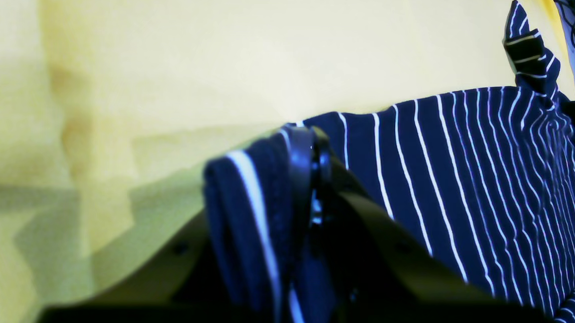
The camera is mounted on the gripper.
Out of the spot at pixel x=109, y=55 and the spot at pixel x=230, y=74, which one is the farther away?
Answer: spot at pixel x=230, y=74
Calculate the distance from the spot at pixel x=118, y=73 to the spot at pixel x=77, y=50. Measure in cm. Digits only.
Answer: 1.7
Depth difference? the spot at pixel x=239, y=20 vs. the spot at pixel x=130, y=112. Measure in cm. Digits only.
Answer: 3.3
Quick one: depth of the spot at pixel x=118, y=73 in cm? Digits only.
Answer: 12.6
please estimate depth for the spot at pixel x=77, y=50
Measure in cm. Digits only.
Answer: 11.9
